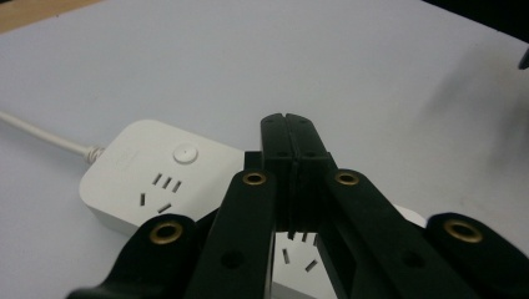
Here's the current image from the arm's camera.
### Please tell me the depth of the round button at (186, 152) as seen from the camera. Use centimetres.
17.0 centimetres.

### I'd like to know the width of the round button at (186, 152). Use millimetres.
14 millimetres.

